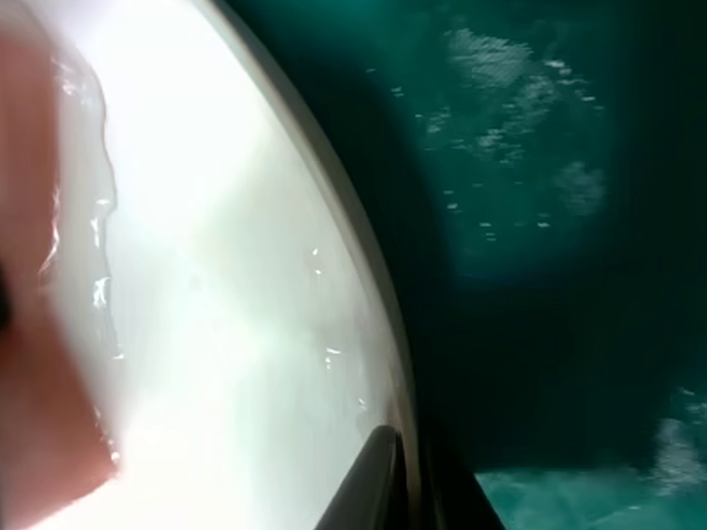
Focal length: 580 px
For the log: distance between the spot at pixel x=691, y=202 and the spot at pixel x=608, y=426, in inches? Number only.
1.5
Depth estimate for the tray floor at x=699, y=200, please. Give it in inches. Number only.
2.8
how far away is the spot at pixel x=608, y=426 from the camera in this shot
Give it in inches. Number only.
3.4
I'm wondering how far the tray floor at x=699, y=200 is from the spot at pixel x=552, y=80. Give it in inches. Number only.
1.0
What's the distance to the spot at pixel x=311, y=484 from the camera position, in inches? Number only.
4.5
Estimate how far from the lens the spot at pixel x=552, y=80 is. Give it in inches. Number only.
2.8
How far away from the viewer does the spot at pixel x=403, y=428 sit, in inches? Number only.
3.8
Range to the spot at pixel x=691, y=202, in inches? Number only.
2.8
